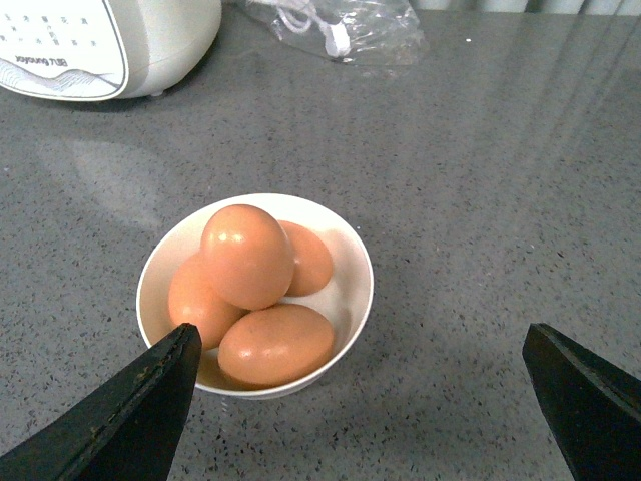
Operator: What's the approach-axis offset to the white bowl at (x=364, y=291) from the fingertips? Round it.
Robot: 3 inches.
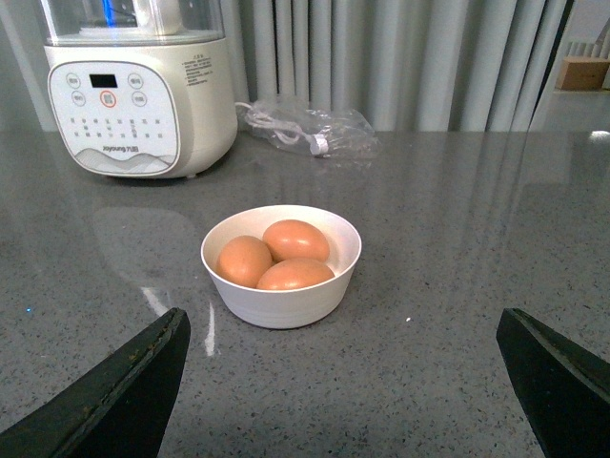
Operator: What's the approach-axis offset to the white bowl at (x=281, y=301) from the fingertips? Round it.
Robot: 4 inches.
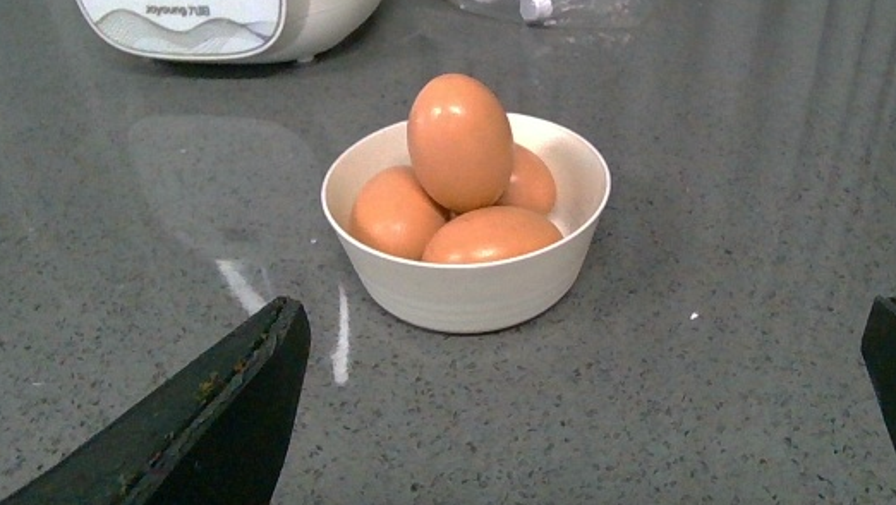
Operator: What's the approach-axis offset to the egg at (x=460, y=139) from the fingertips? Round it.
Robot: 6 inches.
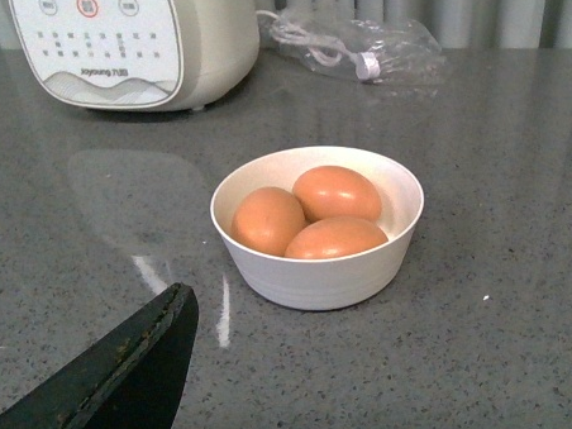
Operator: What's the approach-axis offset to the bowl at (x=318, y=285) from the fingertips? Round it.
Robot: 4 inches.
